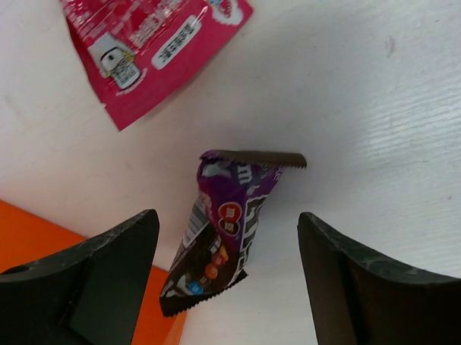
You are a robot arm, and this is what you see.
Along the line the hand is pointing, how far ahead of the fingertips does the pink sweet seen at (144, 38) lie (millimetres)? Tell me briefly.
70 mm from the fingertips.
Align with the pink sweet seen at (144, 38): left or right? Answer in a sentence.
That's left.
